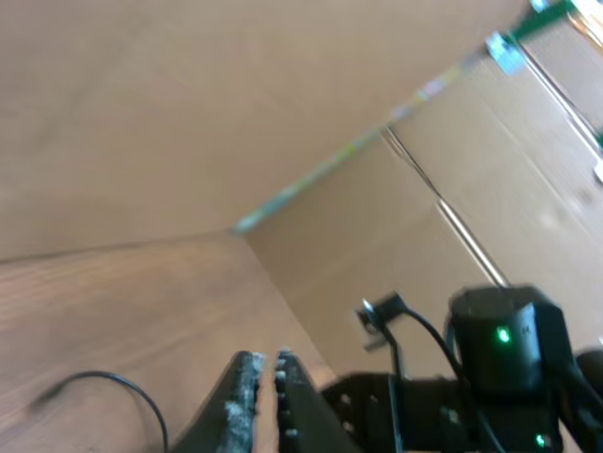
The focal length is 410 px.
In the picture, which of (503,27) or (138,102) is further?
(503,27)

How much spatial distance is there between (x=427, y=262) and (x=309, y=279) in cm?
28.0

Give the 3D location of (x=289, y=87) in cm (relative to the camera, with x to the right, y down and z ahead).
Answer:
(-1.4, -15.8, 46.4)

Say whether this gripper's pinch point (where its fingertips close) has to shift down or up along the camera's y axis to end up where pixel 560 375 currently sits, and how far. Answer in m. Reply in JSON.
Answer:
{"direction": "down", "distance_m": 0.072}

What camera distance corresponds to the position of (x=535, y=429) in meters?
0.297

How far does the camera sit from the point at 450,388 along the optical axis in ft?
1.079

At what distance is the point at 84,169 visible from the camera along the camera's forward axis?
0.368 m

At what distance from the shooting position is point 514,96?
895 mm

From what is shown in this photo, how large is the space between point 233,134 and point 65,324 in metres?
0.290

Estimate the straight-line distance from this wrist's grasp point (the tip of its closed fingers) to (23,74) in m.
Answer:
0.263

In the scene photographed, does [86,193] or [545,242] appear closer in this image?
[86,193]

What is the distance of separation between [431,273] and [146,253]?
62.7 centimetres

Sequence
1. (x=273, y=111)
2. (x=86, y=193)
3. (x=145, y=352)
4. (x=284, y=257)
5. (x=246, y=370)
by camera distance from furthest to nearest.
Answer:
(x=284, y=257)
(x=145, y=352)
(x=273, y=111)
(x=86, y=193)
(x=246, y=370)

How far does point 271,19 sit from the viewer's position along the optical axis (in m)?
0.362

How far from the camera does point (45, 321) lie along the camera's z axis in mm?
422

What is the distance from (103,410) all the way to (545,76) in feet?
3.252

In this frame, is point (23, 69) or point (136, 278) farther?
point (136, 278)

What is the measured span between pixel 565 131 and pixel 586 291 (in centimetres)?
33.0

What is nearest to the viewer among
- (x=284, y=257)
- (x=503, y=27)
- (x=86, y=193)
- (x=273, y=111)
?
(x=86, y=193)

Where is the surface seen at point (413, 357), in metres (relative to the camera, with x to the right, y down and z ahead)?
(0.258, 0.304, 0.963)

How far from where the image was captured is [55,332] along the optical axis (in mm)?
425

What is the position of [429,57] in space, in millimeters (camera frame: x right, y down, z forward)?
(208, -278, 687)

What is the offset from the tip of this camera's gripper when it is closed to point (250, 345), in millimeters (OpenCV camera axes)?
(-88, 188, 664)

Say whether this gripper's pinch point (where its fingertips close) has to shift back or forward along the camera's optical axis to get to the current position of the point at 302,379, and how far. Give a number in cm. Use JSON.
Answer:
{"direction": "back", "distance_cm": 1.7}

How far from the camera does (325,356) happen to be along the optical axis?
101.7 centimetres

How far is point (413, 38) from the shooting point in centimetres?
58.0

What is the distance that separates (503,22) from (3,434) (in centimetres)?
93.8
